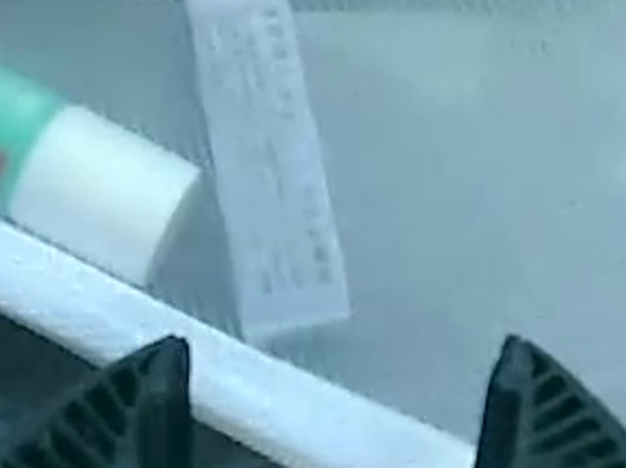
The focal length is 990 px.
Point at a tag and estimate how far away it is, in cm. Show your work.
Position in the image: (269, 161)
Edge pixels: (212, 150), (318, 131)
Size in pixels = sqrt((318 - 212)**2 + (150 - 131)**2) = 108 px
Actual size ~ 1.8 cm
Distance = focal length * actual size / size in pixels = 990 * 1.8 / 108 = 16.5 cm
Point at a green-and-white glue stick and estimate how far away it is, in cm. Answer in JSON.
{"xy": [82, 183], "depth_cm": 14.2}
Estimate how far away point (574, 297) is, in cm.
16.0
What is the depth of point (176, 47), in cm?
16.8
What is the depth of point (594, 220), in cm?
16.4
